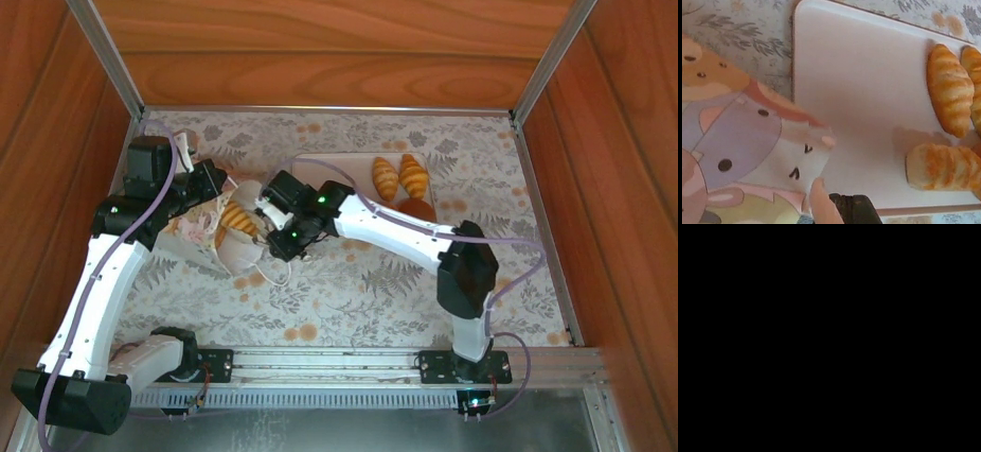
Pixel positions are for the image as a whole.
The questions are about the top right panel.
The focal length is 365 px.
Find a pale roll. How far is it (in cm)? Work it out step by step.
Location: (944, 168)
Opposite edges: (945, 145), (945, 190)
Apparent span = 190 - 145 = 45 px
Real span: about 5.5 cm
Distance from the camera = focal length * real span / apparent span = 365 * 5.5 / 45 = 44.6 cm
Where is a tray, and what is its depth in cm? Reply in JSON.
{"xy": [857, 97], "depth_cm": 46.5}
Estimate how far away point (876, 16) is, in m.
0.517
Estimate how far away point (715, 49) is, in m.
0.384
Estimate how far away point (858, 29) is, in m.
0.501
